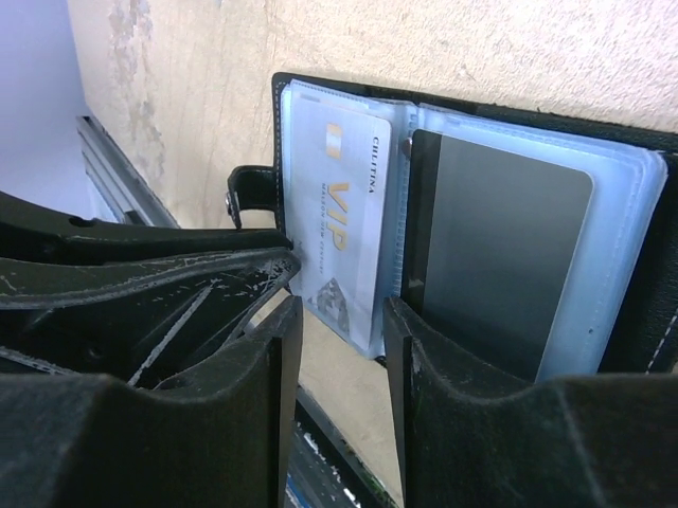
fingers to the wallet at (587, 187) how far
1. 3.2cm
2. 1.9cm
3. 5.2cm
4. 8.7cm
4

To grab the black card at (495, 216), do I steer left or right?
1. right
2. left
1

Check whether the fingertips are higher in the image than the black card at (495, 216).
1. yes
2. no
2

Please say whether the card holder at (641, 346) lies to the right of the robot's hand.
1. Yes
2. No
1

